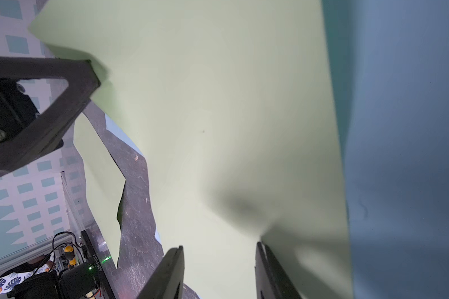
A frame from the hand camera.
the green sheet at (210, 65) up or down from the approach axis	up
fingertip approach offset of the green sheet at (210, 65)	2.6 centimetres
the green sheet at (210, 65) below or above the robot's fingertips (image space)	above
